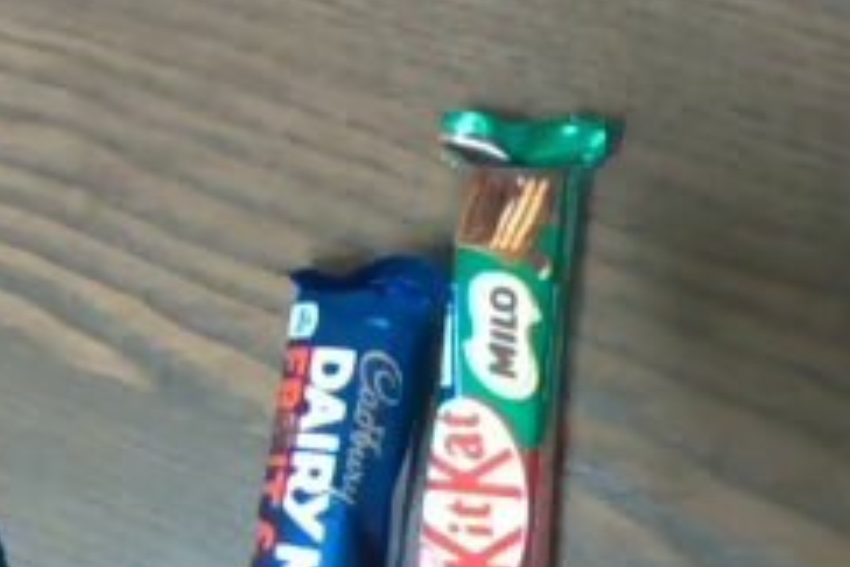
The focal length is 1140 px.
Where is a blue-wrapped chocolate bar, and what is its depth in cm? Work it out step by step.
Position in the image: (369, 309)
Opposite edges: (260, 525), (392, 547)
Size in pixels = √((392 − 260)² + (547 − 525)²) = 134 px
Physical size ≈ 2.8 cm
Distance from the camera = focal length × physical size ÷ size in pixels = 1140 × 2.8 ÷ 134 = 23.8 cm
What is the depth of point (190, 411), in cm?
26.8
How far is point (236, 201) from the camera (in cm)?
28.5
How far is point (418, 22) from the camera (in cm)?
29.8
